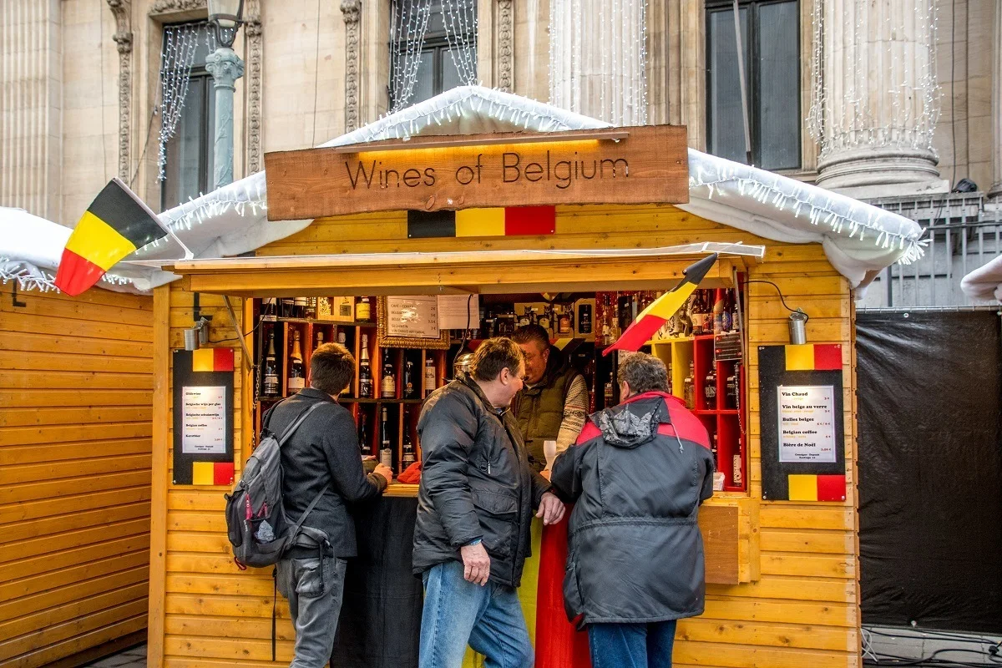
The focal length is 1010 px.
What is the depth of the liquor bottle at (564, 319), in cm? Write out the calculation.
Endpoints: (564, 305), (564, 337)
Physical span ≈ 26.0 cm
Apparent span = 337 − 305 = 32 px
Depth = focal length × physical span ÷ apparent span = 1010 × 26.0 ÷ 32 = 820.6 cm
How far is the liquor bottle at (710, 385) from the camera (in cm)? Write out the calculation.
Endpoints: (712, 368), (712, 408)
Physical span ≈ 28.5 cm
Apparent span = 408 − 368 = 40 px
Depth = focal length × physical span ÷ apparent span = 1010 × 28.5 ÷ 40 = 719.6 cm
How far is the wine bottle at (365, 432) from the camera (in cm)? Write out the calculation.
Endpoints: (362, 408), (366, 456)
Physical span ≈ 39.7 cm
Apparent span = √((366 − 362)² + (456 − 408)²) = 48 px
Depth = focal length × physical span ÷ apparent span = 1010 × 39.7 ÷ 48 = 835.4 cm
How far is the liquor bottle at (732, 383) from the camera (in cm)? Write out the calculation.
Endpoints: (734, 363), (733, 409)
Physical span ≈ 30.9 cm
Apparent span = √((734 − 733)² + (409 − 363)²) = 46 px
Depth = focal length × physical span ÷ apparent span = 1010 × 30.9 ÷ 46 = 678.5 cm
